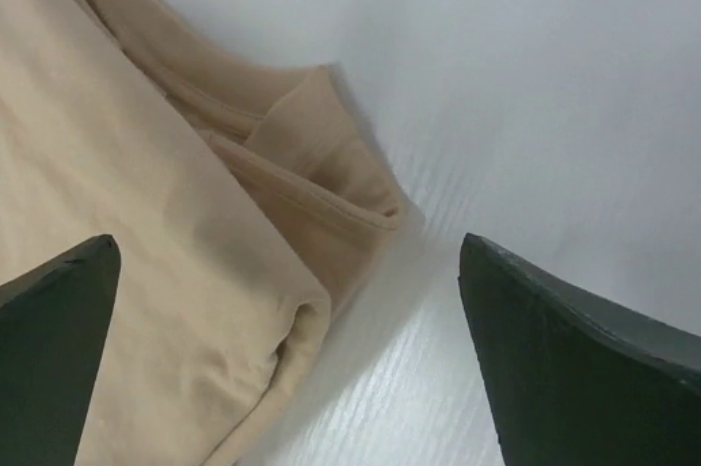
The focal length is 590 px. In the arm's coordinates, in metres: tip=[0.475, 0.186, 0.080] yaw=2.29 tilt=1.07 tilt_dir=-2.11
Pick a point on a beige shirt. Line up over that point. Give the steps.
Beige shirt: at (82, 125)
Going straight down, the gripper lands at: (382, 246)
Gap right in the image ≈ -0.090 m
Gap up in the image ≈ 0.043 m
Image right, in the arm's axes = (cos(yaw), sin(yaw)) = (cos(2.29), sin(2.29)) = (-0.659, 0.752)
Image up, in the arm's axes = (-sin(yaw), cos(yaw)) = (-0.752, -0.659)
Move = gap right * image right + gap up * image up = -0.090 * (-0.659, 0.752) + 0.043 * (-0.752, -0.659) = (0.027, -0.096) m
New position = tip + move = (0.475, 0.186) + (0.027, -0.096) = (0.502, 0.090) m
Length of the move = sqrt(0.027^2 + (-0.096)^2) = 0.100 m
Lined up to begin with (within 0.02 m)? 0.100 >= 0.02, so no
